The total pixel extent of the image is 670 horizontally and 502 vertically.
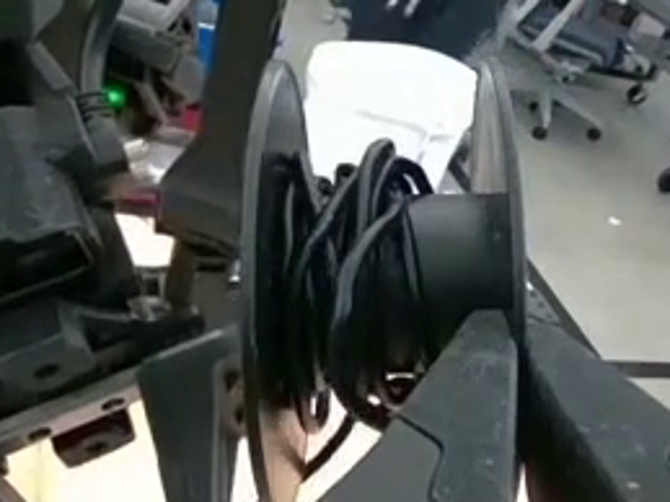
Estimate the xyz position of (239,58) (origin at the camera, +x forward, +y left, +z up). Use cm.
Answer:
(59.3, 6.5, 13.6)

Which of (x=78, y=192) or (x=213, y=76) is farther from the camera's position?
(x=213, y=76)

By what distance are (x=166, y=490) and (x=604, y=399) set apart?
0.531 feet

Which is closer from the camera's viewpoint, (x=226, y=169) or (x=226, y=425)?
(x=226, y=425)

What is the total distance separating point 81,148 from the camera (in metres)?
0.20

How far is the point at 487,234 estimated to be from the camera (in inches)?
4.74

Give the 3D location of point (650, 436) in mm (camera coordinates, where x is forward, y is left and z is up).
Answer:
(70, -27, -16)

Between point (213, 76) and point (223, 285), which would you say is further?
point (223, 285)

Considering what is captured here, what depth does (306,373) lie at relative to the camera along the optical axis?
4.95 inches

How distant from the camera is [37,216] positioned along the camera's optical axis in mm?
196

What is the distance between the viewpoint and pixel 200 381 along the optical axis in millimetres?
223

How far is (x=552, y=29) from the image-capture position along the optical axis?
11.447 feet

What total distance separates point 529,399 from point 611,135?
4.10 metres

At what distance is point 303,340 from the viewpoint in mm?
125

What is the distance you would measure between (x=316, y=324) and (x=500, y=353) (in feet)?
0.13

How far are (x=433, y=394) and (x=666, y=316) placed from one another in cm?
274.1

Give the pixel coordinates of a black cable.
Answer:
(298, 298)

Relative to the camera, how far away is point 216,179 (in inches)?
25.83
